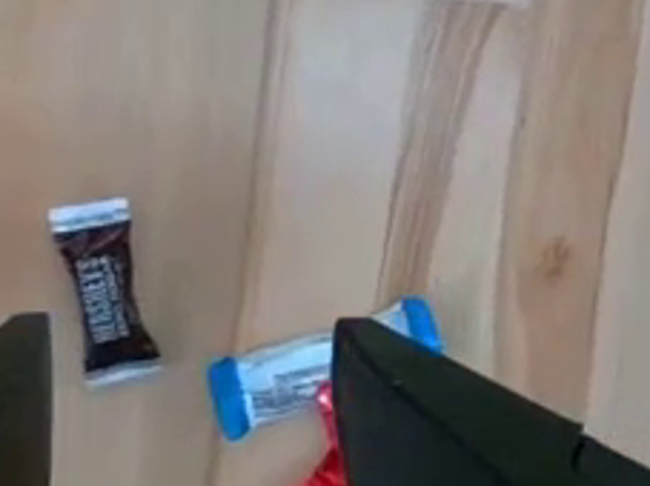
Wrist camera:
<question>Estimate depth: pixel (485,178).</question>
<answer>It's 0.39 m away.</answer>
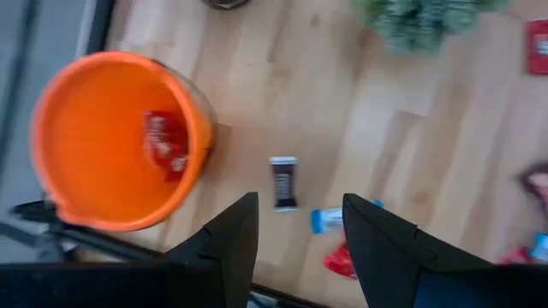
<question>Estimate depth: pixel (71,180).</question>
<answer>It's 0.28 m away.</answer>
